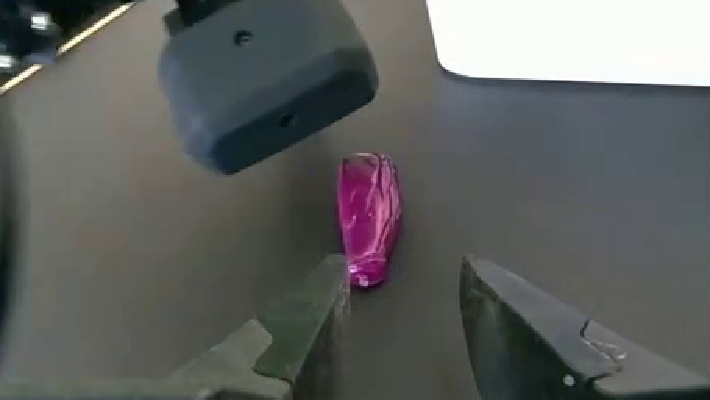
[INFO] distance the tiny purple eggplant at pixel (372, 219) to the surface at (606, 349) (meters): 0.099
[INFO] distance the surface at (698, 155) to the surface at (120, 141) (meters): 0.253
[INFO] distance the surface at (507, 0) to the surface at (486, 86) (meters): 0.039
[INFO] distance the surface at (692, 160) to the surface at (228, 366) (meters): 0.177
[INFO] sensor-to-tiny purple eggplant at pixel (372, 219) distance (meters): 0.159
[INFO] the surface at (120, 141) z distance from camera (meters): 0.256
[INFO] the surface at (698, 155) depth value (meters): 0.175
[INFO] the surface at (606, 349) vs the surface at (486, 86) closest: surface at (606, 349)
